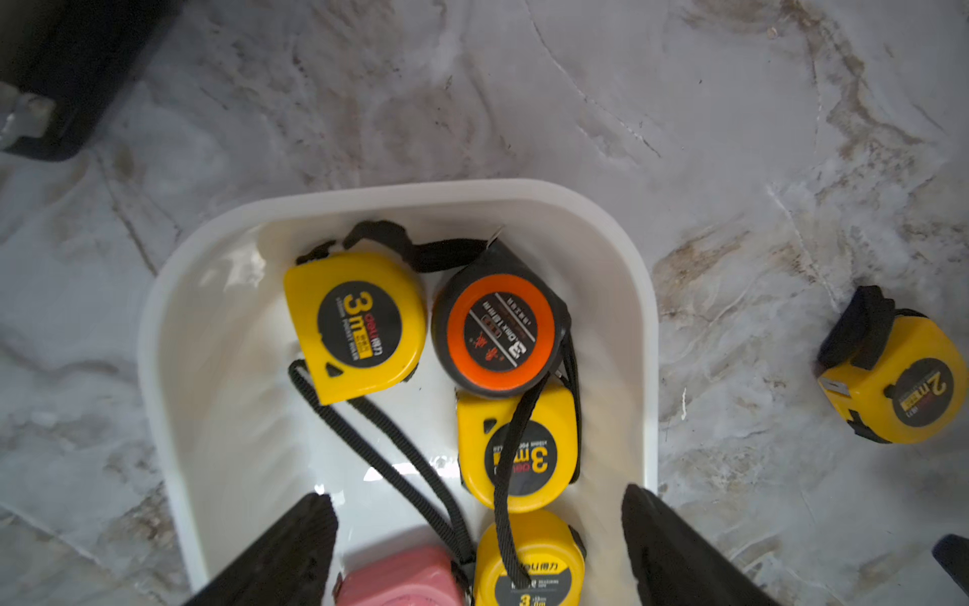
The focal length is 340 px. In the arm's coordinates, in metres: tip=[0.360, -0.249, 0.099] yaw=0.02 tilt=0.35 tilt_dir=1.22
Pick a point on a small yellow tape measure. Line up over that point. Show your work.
Small yellow tape measure: pixel (550, 546)
Where the gripper would land: (461, 413)
Offset right in the picture ≈ 0.043 m
Offset up in the picture ≈ -0.065 m
Picture right, in the arm's axes = (cos(yaw), sin(yaw)) = (cos(0.02), sin(0.02)) = (1.000, 0.020)
Picture up, in the arm's axes = (-sin(yaw), cos(yaw)) = (-0.020, 1.000)
Move = offset right × picture right + offset up × picture up = 0.043 × (1.000, 0.020) + (-0.065) × (-0.020, 1.000) = (0.044, -0.064) m
Target = tip + move = (0.360, -0.249) + (0.044, -0.064) = (0.404, -0.313) m
Distance to move = √(0.044² + (-0.064)²) = 0.078 m
Lined up before the move (within 0.02 m)? 0.078 ≥ 0.02, so no
